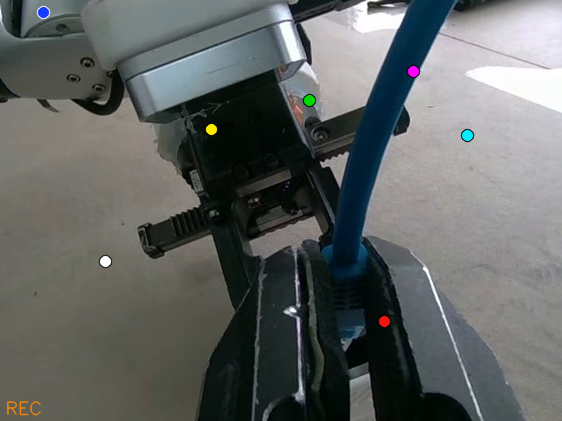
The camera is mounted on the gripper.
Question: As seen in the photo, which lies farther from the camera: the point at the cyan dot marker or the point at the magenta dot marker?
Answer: The point at the cyan dot marker

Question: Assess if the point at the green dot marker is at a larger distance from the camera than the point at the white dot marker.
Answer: Nope

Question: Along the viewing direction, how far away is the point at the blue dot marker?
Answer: 16.4 cm

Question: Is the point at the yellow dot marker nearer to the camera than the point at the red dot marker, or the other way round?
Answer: The point at the red dot marker

